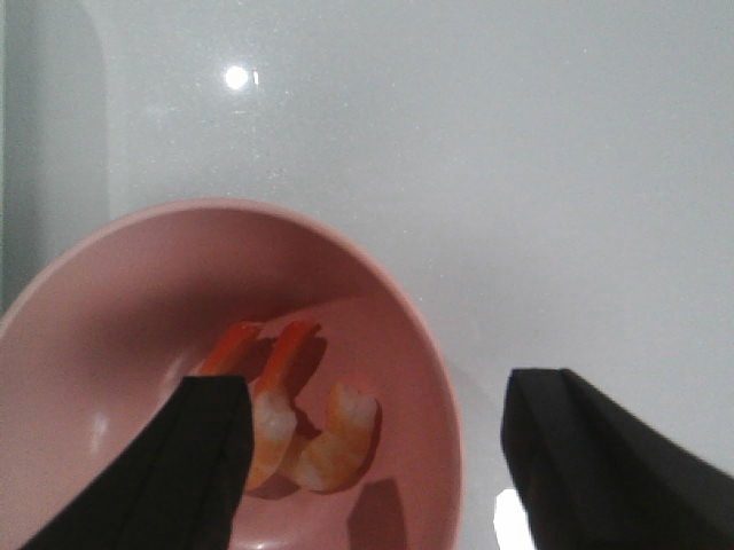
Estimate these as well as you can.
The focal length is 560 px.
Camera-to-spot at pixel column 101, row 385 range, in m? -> I'd estimate 0.179 metres.
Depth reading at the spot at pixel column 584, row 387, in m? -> It's roughly 0.096 metres from the lens.
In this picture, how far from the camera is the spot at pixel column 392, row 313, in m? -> I'd estimate 0.155 metres.
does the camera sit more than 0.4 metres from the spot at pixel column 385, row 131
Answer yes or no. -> no
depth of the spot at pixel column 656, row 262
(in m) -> Somewhere near 0.196 metres.
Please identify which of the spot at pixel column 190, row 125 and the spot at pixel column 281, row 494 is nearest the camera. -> I'd say the spot at pixel column 281, row 494.
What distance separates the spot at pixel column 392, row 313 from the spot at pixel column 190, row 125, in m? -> About 0.119 metres, straight-line.
